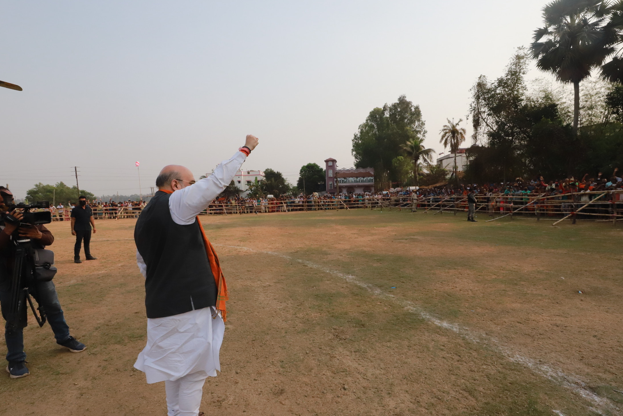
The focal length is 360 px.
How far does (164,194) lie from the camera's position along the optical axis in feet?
7.46

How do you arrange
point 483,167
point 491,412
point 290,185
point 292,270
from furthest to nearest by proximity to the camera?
point 290,185 → point 483,167 → point 292,270 → point 491,412

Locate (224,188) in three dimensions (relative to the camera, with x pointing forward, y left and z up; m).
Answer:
(2.24, 0.55, 0.13)

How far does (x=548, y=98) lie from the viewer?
25160 millimetres

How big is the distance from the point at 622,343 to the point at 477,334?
129 centimetres

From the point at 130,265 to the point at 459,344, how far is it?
755 centimetres

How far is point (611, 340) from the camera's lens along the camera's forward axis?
3.62 m

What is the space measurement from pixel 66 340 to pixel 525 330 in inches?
197

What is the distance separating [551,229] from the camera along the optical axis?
38.7 ft

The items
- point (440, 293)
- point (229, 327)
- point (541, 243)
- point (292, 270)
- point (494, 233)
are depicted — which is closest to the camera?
point (229, 327)

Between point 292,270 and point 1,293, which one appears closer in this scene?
point 1,293

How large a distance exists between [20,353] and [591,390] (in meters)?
5.02

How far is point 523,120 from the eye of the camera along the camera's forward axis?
79.5 ft

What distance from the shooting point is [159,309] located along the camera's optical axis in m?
2.19

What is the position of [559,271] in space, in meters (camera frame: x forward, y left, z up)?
(6.28, -4.31, -1.11)

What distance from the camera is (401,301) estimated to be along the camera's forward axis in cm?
496

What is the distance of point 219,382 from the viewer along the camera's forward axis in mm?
3131

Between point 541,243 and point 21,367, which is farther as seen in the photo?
point 541,243

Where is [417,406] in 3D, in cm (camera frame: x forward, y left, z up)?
(268, -79, -149)

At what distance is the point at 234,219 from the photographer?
2428 centimetres

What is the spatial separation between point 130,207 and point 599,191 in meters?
31.2

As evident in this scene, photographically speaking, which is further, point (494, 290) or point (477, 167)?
point (477, 167)

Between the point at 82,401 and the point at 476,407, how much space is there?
123 inches
